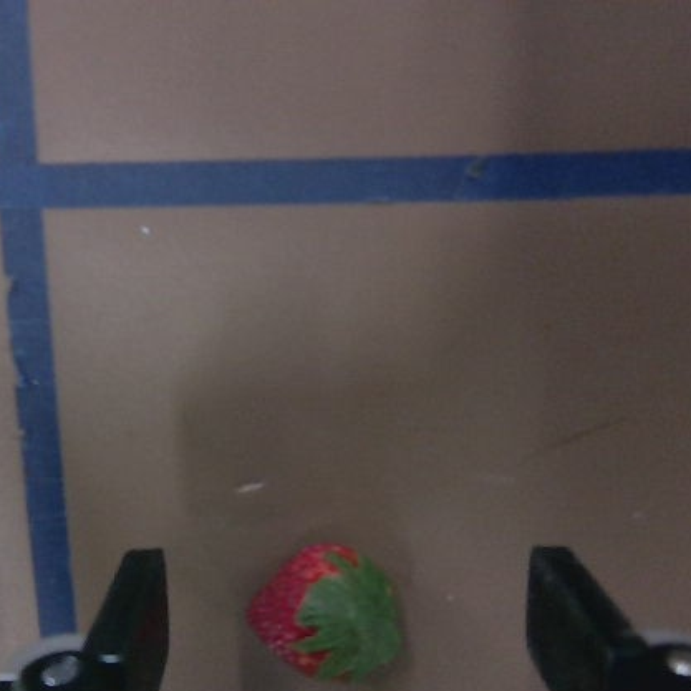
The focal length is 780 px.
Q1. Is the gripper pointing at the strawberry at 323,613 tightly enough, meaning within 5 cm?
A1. Yes.

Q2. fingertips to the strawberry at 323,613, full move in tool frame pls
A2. Left 0.4 cm, down 2.1 cm and forward 2.6 cm.

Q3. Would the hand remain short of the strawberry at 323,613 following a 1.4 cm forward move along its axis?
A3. Yes.

